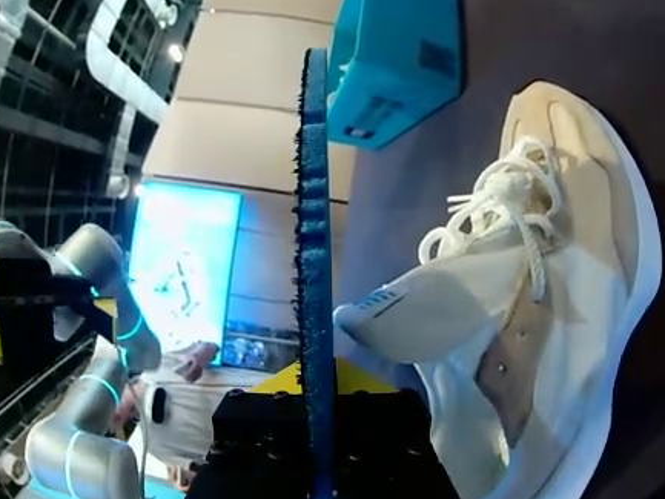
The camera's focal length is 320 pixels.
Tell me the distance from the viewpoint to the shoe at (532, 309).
around 10.9cm
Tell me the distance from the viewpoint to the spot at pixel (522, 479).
around 9.9cm
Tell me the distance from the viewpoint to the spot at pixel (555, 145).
around 13.6cm
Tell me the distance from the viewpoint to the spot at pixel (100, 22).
around 292.6cm
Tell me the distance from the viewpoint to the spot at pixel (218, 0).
around 186.9cm
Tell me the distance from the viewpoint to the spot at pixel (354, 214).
around 84.9cm
